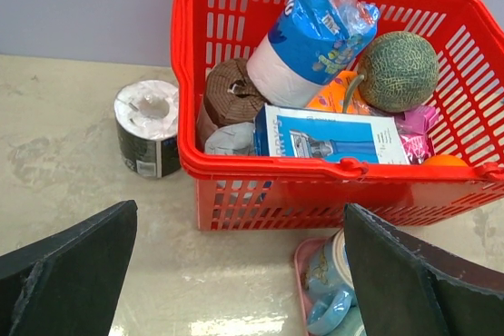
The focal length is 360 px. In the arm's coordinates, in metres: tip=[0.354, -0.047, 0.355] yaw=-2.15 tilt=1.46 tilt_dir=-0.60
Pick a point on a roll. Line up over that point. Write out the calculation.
Roll: pixel (146, 103)
Spot straight below the gripper: (192, 333)
Offset right in the picture ≈ -0.090 m
Offset up in the picture ≈ 0.249 m
Picture right, in the arm's axes = (cos(yaw), sin(yaw)) = (cos(-2.15), sin(-2.15)) = (-0.547, -0.837)
Picture up, in the arm's axes = (-sin(yaw), cos(yaw)) = (0.837, -0.547)
Move = offset right · picture right + offset up · picture up = -0.090 · (-0.547, -0.837) + 0.249 · (0.837, -0.547) = (0.258, -0.061) m
Target = tip + move = (0.354, -0.047) + (0.258, -0.061) = (0.612, -0.108) m
Distance to move = √(0.258² + (-0.061)²) = 0.265 m
Already lined up (within 0.02 m)? 0.265 ≥ 0.02, so no
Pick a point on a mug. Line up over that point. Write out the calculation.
Mug: pixel (328, 284)
Spot straight below the gripper: (192, 333)
Offset right in the picture ≈ 0.147 m
Offset up in the picture ≈ 0.045 m
Picture right, in the arm's axes = (cos(yaw), sin(yaw)) = (cos(-2.15), sin(-2.15)) = (-0.547, -0.837)
Picture up, in the arm's axes = (-sin(yaw), cos(yaw)) = (0.837, -0.547)
Move = offset right · picture right + offset up · picture up = 0.147 · (-0.547, -0.837) + 0.045 · (0.837, -0.547) = (-0.043, -0.148) m
Target = tip + move = (0.354, -0.047) + (-0.043, -0.148) = (0.311, -0.195) m
Distance to move = √((-0.043)² + (-0.148)²) = 0.154 m
Already lined up (within 0.02 m)? 0.154 ≥ 0.02, so no
